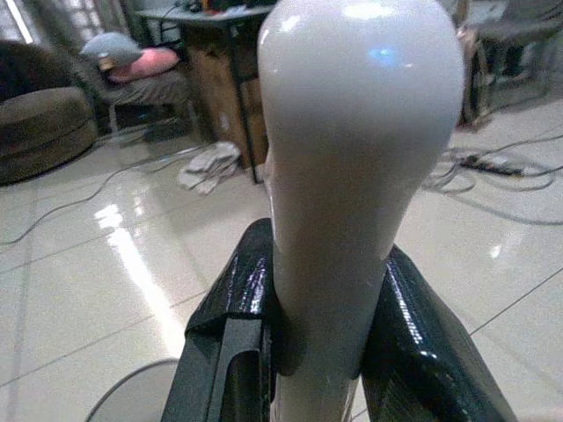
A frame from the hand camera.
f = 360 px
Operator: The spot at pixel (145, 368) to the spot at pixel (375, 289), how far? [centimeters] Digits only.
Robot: 65.0
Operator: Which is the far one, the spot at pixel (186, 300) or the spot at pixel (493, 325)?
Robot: spot at pixel (186, 300)
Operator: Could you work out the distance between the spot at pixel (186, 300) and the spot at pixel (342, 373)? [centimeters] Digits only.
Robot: 104.1
